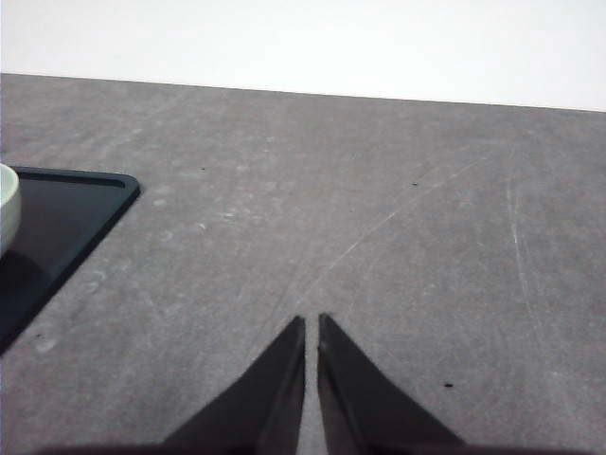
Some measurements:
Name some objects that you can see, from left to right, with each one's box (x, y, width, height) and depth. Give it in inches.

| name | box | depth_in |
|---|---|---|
| black tray | [0, 167, 140, 188] | 14.6 |
| white bowl | [0, 163, 21, 94] | 11.1 |

